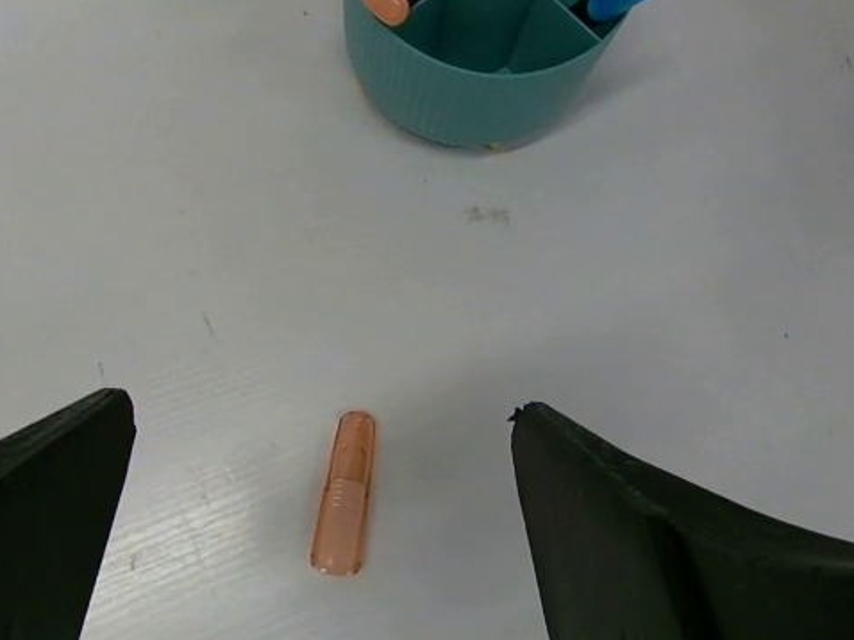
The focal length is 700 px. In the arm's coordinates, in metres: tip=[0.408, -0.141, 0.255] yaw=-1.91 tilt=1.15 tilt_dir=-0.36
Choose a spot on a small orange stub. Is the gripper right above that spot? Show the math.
Small orange stub: pixel (340, 530)
Spot straight below the gripper: (319, 477)
Offset right in the image ≈ 0.011 m
Offset up in the image ≈ -0.027 m
Image right, in the arm's axes = (cos(yaw), sin(yaw)) = (cos(-1.91), sin(-1.91)) = (-0.333, -0.943)
Image up, in the arm's axes = (-sin(yaw), cos(yaw)) = (0.943, -0.333)
Move = offset right · image right + offset up · image up = 0.011 · (-0.333, -0.943) + (-0.027) · (0.943, -0.333) = (-0.029, -0.001) m
New position = tip + move = (0.408, -0.141) + (-0.029, -0.001) = (0.379, -0.142) m
Distance to move = √((-0.029)² + (-0.001)²) = 0.029 m
Lined up (within 0.02 m)? 0.029 ≥ 0.02, so no
